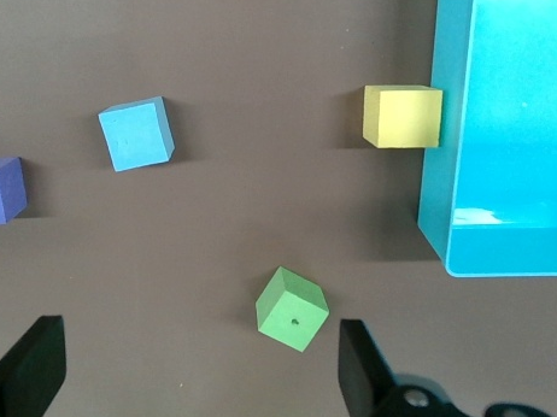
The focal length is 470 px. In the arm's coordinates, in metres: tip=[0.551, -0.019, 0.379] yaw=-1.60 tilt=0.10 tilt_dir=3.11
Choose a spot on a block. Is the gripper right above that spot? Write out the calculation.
Block: pixel (291, 307)
Going straight down, the gripper lands at: (223, 138)
Gap right in the picture ~ 0.073 m
Gap up in the picture ~ -0.187 m
Picture right, in the arm's axes = (cos(yaw), sin(yaw)) = (cos(-1.60), sin(-1.60)) = (-0.029, -1.000)
Picture up, in the arm's axes = (-sin(yaw), cos(yaw)) = (1.000, -0.029)
Move = gap right * picture right + gap up * picture up = 0.073 * (-0.029, -1.000) + (-0.187) * (1.000, -0.029) = (-0.189, -0.068) m
Goal = tip + move = (0.551, -0.019) + (-0.189, -0.068) = (0.362, -0.087) m
Length of the move = sqrt((-0.189)**2 + (-0.068)**2) = 0.201 m
Lined up (within 0.02 m)? 0.201 >= 0.02, so no
